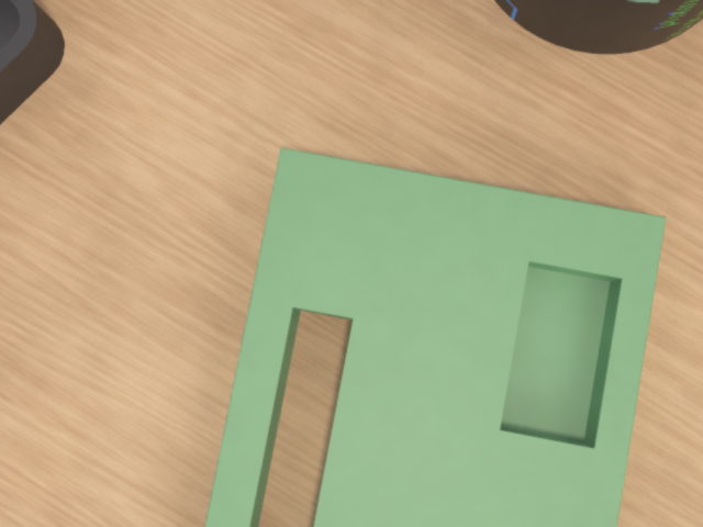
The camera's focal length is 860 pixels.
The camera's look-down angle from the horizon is 84°.
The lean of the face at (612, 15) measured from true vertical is 2°.
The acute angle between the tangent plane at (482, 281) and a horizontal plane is 0°.
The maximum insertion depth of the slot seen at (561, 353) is 15 millimeters.
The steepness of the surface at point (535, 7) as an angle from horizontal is 87°.
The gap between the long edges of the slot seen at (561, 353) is 31 millimeters.
